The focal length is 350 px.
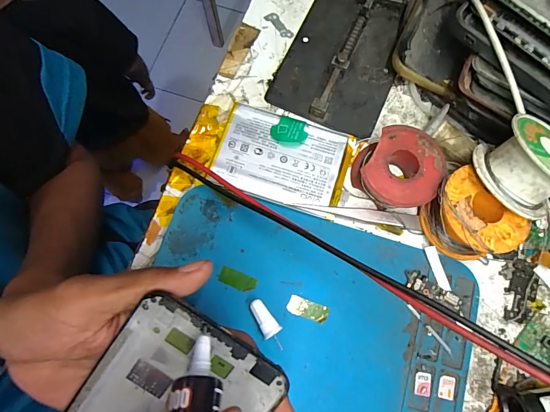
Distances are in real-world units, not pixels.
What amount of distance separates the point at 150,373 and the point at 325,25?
0.258 meters

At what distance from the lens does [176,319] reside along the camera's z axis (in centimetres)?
14.5

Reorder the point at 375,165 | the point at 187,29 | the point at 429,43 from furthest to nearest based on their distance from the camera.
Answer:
the point at 187,29
the point at 429,43
the point at 375,165

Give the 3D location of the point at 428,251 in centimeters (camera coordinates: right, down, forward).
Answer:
(9.7, 2.8, 22.0)

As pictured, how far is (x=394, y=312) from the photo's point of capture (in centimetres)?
21.4

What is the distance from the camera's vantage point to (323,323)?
21.1 cm

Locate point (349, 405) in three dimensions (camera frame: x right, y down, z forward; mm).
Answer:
(43, 115, 202)

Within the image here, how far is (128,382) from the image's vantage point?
0.152 metres

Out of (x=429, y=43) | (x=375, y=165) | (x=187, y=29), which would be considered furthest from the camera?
(x=187, y=29)

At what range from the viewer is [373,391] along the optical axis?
203 mm

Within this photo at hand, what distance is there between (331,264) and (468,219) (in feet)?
0.274

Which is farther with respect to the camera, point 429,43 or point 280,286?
point 429,43

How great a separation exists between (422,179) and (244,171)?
110mm

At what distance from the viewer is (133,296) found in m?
0.146

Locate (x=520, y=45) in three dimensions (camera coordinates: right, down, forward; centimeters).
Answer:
(14.6, -9.6, 20.9)

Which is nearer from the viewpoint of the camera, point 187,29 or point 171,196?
point 171,196

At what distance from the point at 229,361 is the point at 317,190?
11.9 centimetres

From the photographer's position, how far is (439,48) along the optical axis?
245mm

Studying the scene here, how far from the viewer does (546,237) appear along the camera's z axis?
224 millimetres

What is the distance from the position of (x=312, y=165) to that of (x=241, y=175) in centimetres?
4.7

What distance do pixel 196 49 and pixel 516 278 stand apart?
1495 millimetres

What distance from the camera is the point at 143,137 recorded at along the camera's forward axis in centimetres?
85.2

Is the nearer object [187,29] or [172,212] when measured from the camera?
[172,212]
